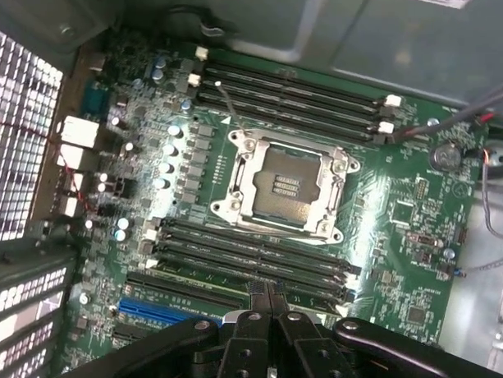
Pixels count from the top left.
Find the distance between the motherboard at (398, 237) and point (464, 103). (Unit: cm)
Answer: Somewhere around 11 cm.
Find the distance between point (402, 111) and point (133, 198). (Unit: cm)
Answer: Somewhere around 22 cm.
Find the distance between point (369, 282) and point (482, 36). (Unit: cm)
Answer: Somewhere around 17 cm.
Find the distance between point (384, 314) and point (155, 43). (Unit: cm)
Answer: Somewhere around 28 cm.
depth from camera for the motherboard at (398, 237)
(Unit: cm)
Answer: It's about 25 cm away.
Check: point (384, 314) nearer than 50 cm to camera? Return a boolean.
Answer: true
